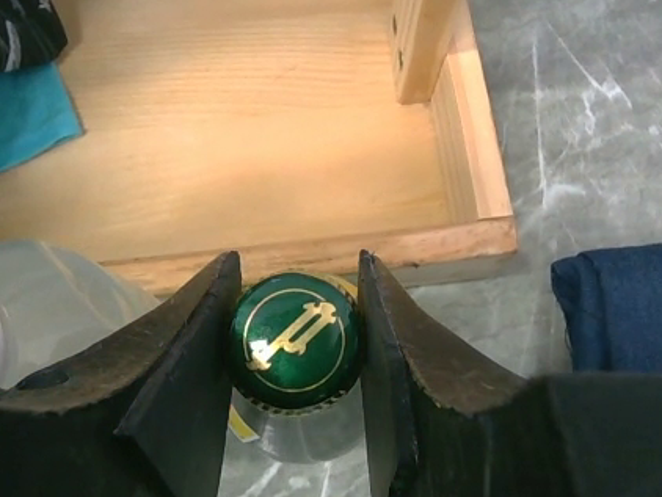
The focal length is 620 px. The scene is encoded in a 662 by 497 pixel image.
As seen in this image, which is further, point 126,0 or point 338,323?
point 126,0

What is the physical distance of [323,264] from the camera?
10.07 inches

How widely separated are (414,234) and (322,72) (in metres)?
0.122

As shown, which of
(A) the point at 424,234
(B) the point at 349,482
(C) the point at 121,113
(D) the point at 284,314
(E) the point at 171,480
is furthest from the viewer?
(C) the point at 121,113

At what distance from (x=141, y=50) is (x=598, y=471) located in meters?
0.344

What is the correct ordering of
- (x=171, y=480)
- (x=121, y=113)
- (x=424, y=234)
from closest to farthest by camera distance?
(x=171, y=480), (x=424, y=234), (x=121, y=113)

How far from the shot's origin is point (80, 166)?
0.316 metres

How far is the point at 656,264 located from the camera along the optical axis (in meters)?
0.278

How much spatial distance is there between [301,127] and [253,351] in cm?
22.4

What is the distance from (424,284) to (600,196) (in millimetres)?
106

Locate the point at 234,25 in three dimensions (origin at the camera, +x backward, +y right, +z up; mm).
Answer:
(-336, -54, 125)

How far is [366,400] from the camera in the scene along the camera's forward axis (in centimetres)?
13.4

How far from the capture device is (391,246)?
0.257 m

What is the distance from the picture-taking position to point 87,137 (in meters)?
0.319

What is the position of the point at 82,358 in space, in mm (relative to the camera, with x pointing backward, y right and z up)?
(-88, -35, -15)

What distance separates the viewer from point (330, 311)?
118 mm

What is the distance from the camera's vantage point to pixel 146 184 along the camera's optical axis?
12.40 inches

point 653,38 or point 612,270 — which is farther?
point 653,38

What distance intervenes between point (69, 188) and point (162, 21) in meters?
0.108

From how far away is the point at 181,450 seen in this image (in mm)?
95

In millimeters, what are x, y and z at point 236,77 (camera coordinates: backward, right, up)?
(-329, -52, 93)

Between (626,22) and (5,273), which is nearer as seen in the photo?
(5,273)
